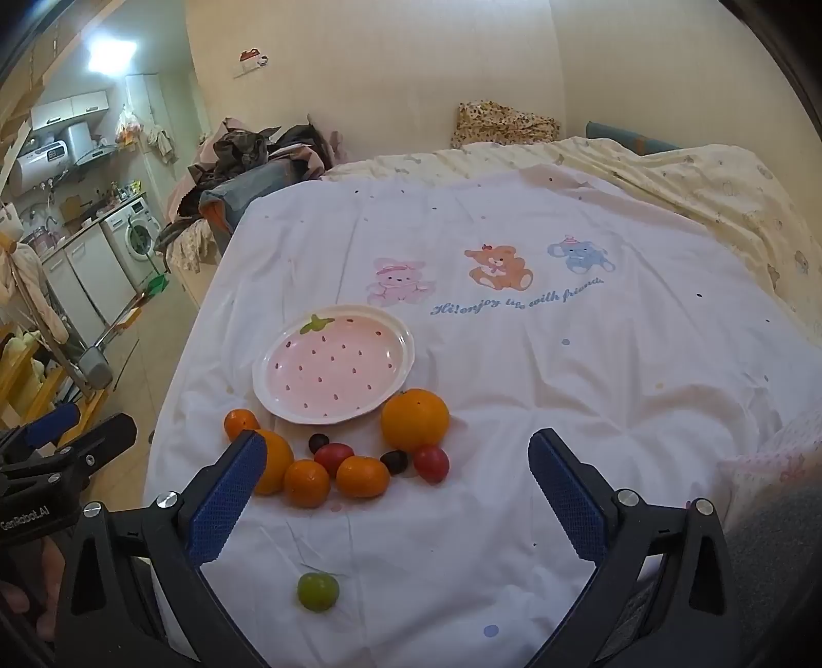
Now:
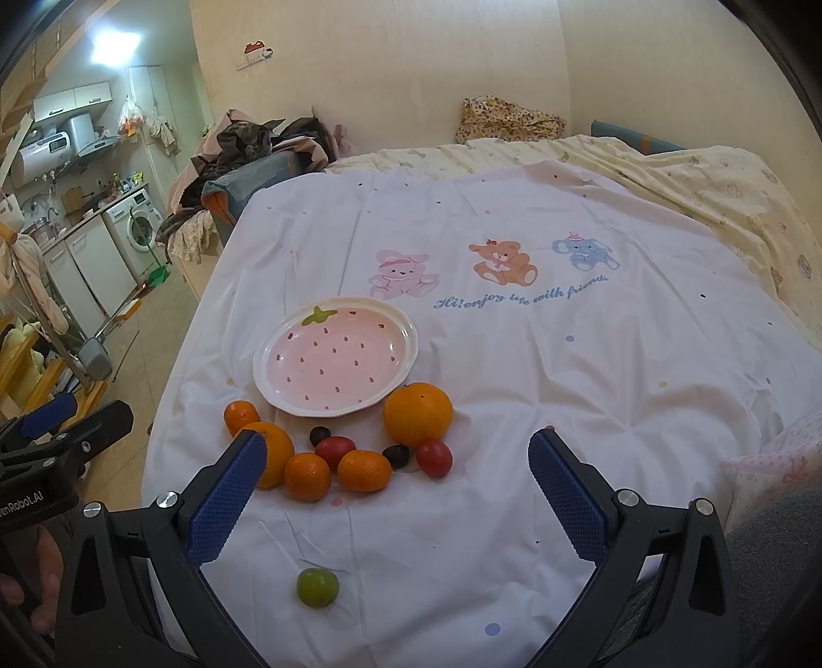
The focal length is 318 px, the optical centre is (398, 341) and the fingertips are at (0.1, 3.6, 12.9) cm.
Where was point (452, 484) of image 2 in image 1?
[450, 489]
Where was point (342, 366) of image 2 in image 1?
[340, 374]
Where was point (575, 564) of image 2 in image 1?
[572, 566]
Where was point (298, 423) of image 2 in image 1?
[297, 430]
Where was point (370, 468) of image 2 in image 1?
[368, 474]
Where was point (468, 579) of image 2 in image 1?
[466, 582]
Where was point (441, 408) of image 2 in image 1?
[437, 414]
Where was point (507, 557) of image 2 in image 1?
[504, 560]
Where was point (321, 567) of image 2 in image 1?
[321, 571]
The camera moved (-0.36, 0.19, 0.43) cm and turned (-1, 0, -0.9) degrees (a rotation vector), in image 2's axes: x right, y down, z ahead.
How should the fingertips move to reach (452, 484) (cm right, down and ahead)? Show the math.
Same point in image 1: (450, 489)
Lens distortion: small
With the camera's turn undone = (450, 489) rotated by (1, 0, 0.9) degrees = (447, 483)
Parallax in x = 447 - 452 = -5 px, too small to triangulate
Estimated depth ≈ 23.5 cm
Right of the camera ≈ 4.4 cm
Down from the camera ≈ 11.5 cm
From the fingertips = (right, down, depth) - fingertips = (4.4, 11.5, 23.5) - (0.1, 3.6, 12.9) = (4.3, 7.9, 10.6) cm
Is that point where the fingertips would close? no
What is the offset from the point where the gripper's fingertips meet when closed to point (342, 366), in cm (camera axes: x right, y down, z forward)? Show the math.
Same point in image 1: (340, 374)
Lens distortion: small
With the camera's turn undone = (340, 374) rotated by (1, 0, 0.9) degrees = (340, 367)
Parallax in x = 340 - 342 = -2 px, too small to triangulate
Estimated depth ≈ 37.8 cm
Right of the camera = (x - centre x) * depth / focal length = (342 - 398) * 37.8 / 318 = -6.7 cm
Down from the camera = (y - centre y) * depth / focal length = (366 - 341) * 37.8 / 318 = 3.0 cm
From the fingertips = (right, down, depth) - fingertips = (-6.7, 3.0, 37.8) - (0.1, 3.6, 12.9) = (-6.8, -0.6, 24.9) cm
Is that point where the fingertips would close? no
